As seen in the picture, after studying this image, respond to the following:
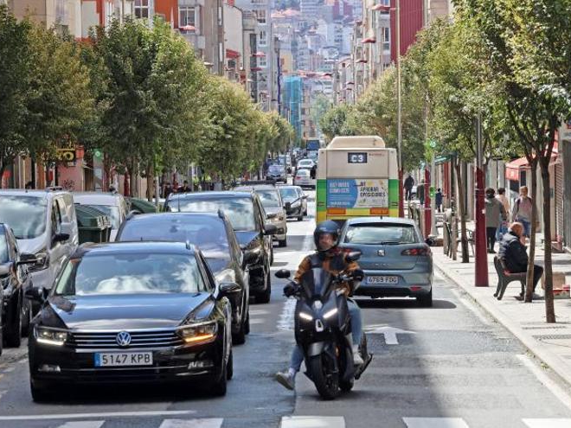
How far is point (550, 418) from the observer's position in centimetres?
1384

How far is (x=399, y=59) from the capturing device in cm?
7574

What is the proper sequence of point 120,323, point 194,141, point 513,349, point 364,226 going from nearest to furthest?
point 120,323 < point 513,349 < point 364,226 < point 194,141

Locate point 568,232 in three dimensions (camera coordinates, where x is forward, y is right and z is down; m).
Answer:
(45.23, 7.62, 0.49)

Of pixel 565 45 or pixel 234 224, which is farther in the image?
pixel 234 224

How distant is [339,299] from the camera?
14.9 m

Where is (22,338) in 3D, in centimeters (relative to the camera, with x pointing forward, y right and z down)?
(2297, -358, 169)

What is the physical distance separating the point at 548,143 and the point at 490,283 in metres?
8.49

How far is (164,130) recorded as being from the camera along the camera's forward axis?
210 ft

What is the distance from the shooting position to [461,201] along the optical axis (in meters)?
44.2

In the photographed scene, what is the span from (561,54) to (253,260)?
4809 mm

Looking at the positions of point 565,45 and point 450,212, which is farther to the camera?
point 450,212

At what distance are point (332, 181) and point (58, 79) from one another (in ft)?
27.3

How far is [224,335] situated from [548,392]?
10.3ft

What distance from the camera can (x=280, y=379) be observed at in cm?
1474

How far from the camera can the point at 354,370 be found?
1523 cm

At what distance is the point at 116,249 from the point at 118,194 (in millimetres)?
20347

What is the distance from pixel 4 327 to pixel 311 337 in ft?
24.3

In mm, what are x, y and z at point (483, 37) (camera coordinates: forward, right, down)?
(24613, 2892, -2582)

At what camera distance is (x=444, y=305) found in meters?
28.0

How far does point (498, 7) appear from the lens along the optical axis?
23.9m

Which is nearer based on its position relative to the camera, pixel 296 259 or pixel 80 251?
pixel 80 251

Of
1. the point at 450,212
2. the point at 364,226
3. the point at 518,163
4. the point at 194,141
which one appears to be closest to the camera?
the point at 364,226
